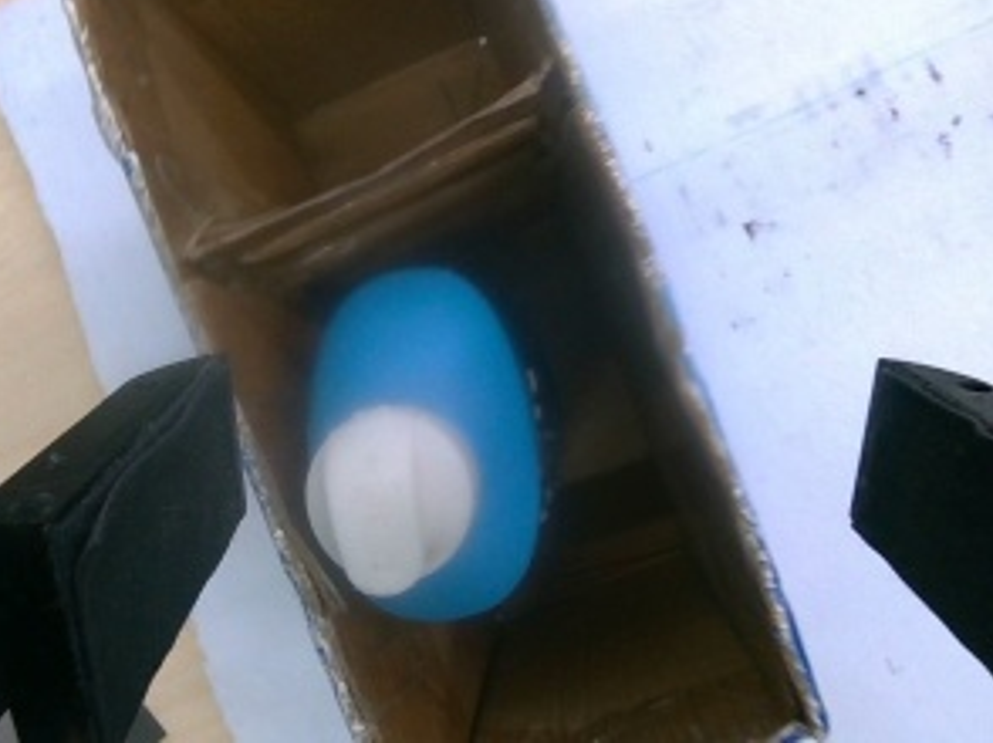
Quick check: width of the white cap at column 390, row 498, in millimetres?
approx. 31 mm

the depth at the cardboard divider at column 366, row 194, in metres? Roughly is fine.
approx. 0.19 m

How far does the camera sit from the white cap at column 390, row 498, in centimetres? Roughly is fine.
approx. 13 cm

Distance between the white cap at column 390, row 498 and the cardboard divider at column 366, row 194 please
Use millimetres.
approx. 86 mm

